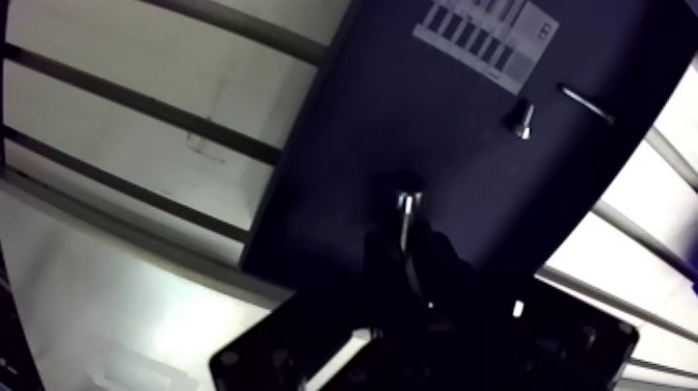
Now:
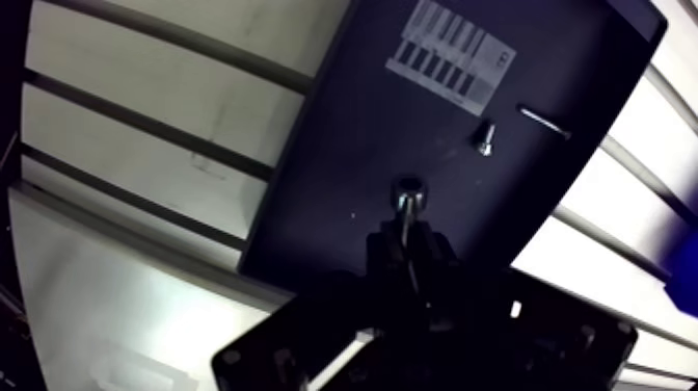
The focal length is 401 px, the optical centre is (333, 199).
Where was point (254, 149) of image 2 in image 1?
[258, 128]
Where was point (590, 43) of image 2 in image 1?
[636, 19]
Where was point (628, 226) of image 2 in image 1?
[659, 220]
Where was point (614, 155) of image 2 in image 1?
[654, 145]
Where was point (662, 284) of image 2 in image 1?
[690, 283]
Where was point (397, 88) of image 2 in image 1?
[425, 60]
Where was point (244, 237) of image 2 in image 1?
[247, 228]
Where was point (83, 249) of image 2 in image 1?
[71, 240]
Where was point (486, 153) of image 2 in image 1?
[524, 136]
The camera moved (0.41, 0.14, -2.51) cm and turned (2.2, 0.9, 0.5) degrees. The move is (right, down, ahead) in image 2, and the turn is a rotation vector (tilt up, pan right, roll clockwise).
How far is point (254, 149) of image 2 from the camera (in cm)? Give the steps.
Match in image 1: (258, 128)
Lens distortion: small
Corrected for the turn = (258, 128) rotated by (-2.2, -0.9, -0.5) degrees = (251, 144)
Disparity in y = 144 − 149 = -5 px, too small to triangulate
Estimated depth ≈ 19.2 cm
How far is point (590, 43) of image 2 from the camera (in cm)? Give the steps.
Match in image 1: (636, 19)
Lens distortion: too large to triangulate
Estimated depth ≈ 15.1 cm
